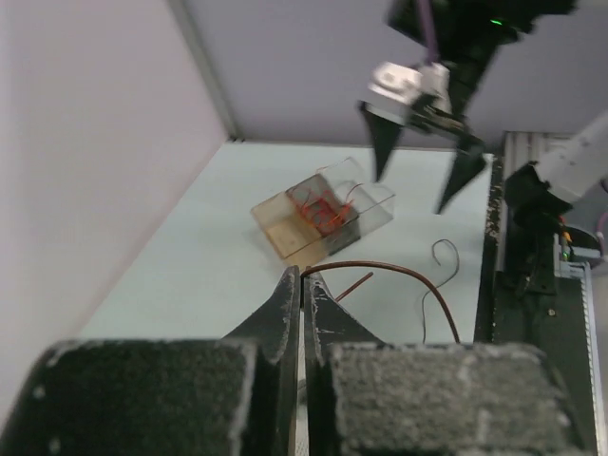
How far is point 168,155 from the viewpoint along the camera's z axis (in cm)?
89.8

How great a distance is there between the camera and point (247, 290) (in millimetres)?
702

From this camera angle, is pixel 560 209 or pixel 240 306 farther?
pixel 240 306

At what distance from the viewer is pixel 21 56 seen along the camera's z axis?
59.6cm

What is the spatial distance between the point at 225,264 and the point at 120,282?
240 mm

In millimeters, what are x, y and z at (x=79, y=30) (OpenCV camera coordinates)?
(-418, -366, 673)

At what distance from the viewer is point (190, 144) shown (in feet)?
3.16

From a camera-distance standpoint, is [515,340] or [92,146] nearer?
[515,340]

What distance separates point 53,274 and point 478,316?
2.433 feet

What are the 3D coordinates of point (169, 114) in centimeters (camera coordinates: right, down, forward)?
(-33.0, -27.9, 88.6)

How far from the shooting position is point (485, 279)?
2.005 ft

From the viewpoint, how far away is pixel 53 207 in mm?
665

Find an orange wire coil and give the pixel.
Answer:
(318, 210)

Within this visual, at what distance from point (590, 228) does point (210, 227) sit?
2.403 ft

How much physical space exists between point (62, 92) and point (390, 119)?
0.62 m

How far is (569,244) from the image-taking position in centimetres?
60.6

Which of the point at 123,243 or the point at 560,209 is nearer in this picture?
the point at 560,209

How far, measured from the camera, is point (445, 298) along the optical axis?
1.979ft
